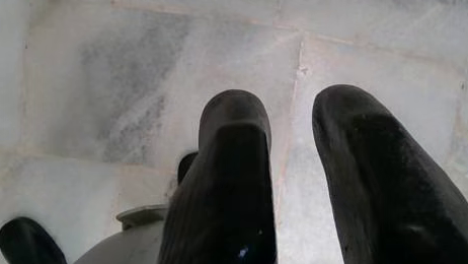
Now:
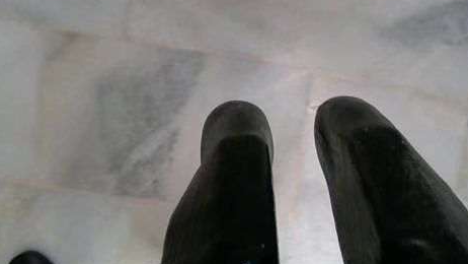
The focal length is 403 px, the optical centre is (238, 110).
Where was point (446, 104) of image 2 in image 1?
[440, 65]
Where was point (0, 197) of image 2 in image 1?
out of view
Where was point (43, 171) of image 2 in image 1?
[29, 138]
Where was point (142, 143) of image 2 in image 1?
[129, 109]
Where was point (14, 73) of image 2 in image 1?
out of view
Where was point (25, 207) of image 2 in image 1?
[13, 175]
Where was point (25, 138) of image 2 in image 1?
[11, 106]
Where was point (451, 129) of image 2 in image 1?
[445, 91]
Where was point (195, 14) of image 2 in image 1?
out of view
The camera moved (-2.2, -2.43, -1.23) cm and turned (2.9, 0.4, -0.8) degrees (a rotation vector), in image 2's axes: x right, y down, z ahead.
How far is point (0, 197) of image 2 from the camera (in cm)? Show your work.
Same point in image 1: out of view, so can't triangulate
Depth: about 62.7 cm
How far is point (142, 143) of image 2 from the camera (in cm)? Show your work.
Same point in image 1: (129, 109)
Lens distortion: small
Without the rotation = (129, 109) rotated by (-2.9, -0.4, 0.8) degrees = (126, 128)
Shift in x = 126 - 142 = -16 px
Pixels from centre = 126 - 238 = -112 px
Depth = (focal length * move right - pixels from centre * move ahead) / shift = (403 * (-2.2) - (-112) * (-1.23)) / (-16) = (-886.6 - 137.76) / (-16) = -1024.36 / (-16) = 64.0 cm
